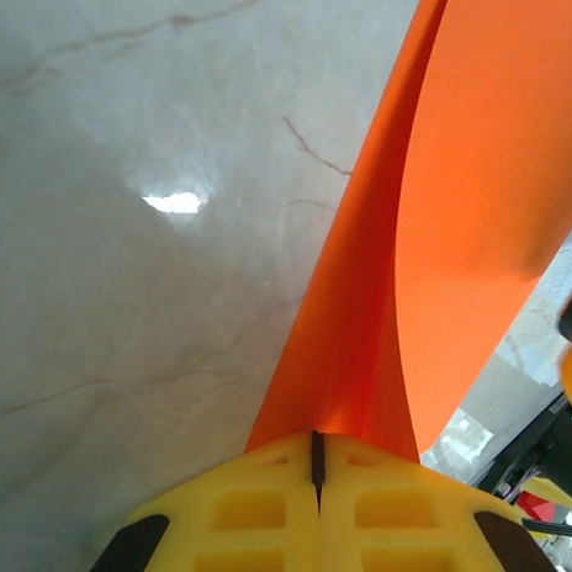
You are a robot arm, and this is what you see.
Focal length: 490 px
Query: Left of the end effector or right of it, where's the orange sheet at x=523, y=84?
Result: Right
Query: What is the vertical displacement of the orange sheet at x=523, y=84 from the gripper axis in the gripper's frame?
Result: Up by 66 millimetres
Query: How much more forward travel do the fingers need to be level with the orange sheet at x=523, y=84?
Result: Approximately 15 millimetres
